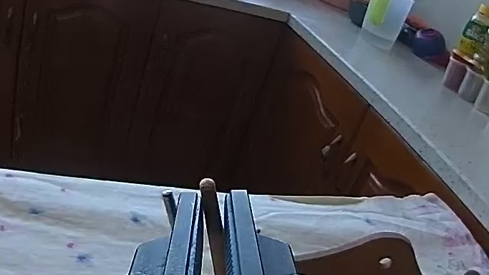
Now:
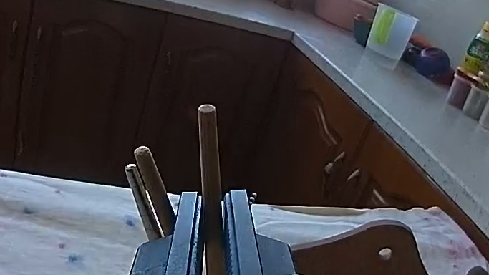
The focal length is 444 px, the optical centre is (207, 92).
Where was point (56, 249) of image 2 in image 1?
[65, 249]
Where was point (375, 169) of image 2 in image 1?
[372, 153]
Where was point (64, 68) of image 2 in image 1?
[60, 53]
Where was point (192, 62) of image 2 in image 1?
[188, 45]
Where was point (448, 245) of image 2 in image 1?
[444, 233]
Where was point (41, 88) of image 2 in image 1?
[38, 74]
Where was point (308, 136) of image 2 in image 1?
[304, 118]
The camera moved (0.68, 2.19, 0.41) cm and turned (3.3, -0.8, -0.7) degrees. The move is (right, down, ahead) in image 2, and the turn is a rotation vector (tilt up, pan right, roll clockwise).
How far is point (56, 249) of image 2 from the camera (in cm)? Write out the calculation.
Same point in image 1: (65, 249)
Lens distortion: too large to triangulate
Depth by eye ≈ 34.0 cm
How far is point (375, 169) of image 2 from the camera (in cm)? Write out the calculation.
Same point in image 1: (372, 153)
Lens distortion: too large to triangulate
Depth by eye ≈ 78.7 cm
